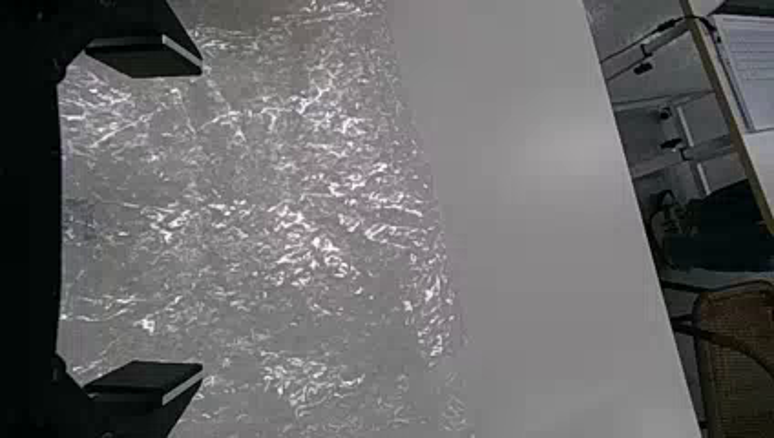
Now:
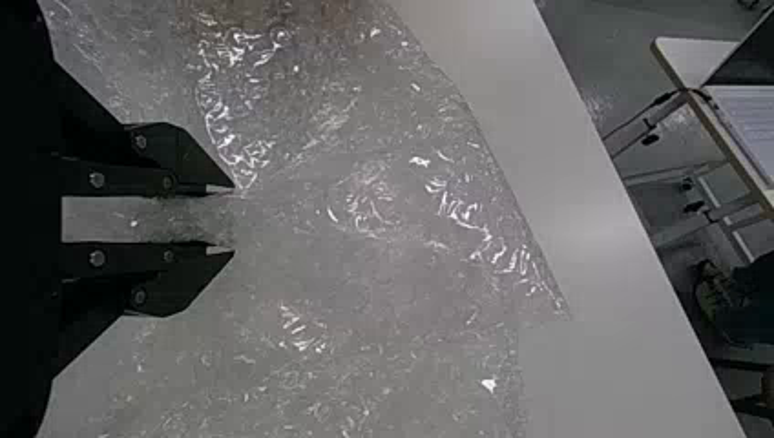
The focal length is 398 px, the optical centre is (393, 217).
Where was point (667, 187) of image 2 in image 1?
[644, 114]
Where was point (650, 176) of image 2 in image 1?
[633, 104]
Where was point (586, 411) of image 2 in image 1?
[551, 357]
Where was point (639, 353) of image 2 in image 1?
[606, 302]
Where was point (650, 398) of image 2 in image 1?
[609, 344]
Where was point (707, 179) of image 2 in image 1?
[685, 110]
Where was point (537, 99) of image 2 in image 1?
[542, 26]
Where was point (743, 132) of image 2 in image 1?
[739, 70]
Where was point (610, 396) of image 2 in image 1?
[574, 343]
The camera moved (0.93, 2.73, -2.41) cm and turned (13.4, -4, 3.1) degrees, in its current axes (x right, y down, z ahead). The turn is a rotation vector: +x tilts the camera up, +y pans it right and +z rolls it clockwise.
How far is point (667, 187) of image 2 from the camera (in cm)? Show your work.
Same point in image 1: (644, 114)
Lens distortion: small
Without the rotation = (644, 114) rotated by (-13.4, 4, -3.1) degrees = (671, 193)
Disparity in y = 193 - 187 = 6 px, too small to triangulate
Depth by eye ≈ 180.5 cm
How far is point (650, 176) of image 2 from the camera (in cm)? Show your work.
Same point in image 1: (633, 104)
Lens distortion: small
Without the rotation = (633, 104) rotated by (-13.4, 4, -3.1) degrees = (657, 184)
Disparity in y = 184 - 176 = 8 px, too small to triangulate
Depth by eye ≈ 175.4 cm
